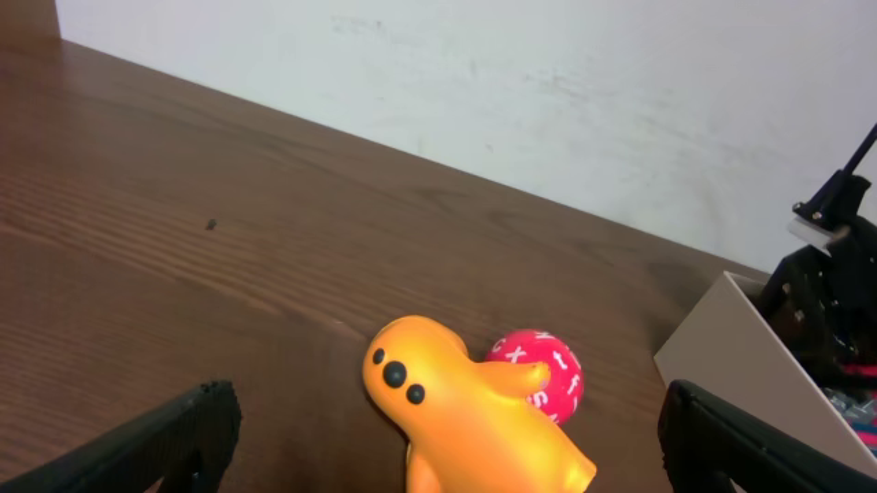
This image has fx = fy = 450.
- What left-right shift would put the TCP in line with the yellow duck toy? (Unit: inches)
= right 0.9
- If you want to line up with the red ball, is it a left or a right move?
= right
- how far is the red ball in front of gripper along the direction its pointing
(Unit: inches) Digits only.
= 5.9
